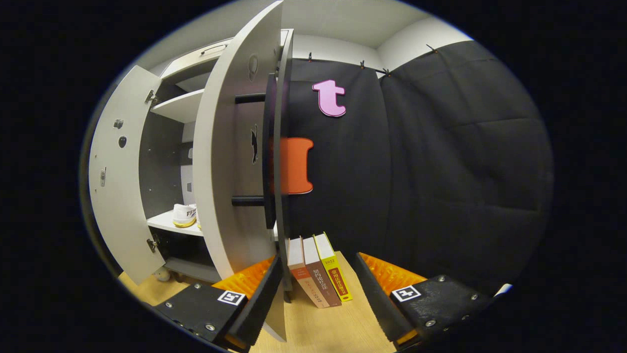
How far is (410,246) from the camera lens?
2.347 ft

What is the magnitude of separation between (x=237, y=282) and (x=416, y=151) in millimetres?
952

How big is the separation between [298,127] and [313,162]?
0.766 feet

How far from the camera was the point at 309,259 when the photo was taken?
36.8cm

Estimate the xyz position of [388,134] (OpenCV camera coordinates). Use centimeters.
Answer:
(48.1, -30.7, 90.4)

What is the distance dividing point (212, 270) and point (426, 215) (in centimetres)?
102.1

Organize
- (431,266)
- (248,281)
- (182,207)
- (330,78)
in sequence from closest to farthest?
(248,281), (182,207), (431,266), (330,78)

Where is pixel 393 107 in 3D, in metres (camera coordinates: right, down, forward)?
(0.536, -0.534, 0.875)

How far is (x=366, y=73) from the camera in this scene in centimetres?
89.6

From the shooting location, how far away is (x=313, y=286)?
0.35 meters

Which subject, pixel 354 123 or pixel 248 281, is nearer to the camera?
pixel 248 281

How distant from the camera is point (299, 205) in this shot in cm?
82.5

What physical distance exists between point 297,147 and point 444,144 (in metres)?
0.77

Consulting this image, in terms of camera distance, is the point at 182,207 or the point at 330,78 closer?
the point at 182,207

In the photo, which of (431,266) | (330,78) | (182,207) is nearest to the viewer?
(182,207)

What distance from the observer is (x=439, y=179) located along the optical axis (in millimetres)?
605

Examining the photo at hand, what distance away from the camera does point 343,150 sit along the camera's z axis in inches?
33.65

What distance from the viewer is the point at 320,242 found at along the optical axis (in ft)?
1.53

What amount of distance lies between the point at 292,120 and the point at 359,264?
83.1cm

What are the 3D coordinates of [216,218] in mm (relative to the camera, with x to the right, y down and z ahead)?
(-71, 34, 96)

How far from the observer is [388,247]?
0.86 meters

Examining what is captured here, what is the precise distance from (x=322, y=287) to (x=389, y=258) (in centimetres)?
71.7

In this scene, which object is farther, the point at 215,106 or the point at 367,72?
the point at 367,72
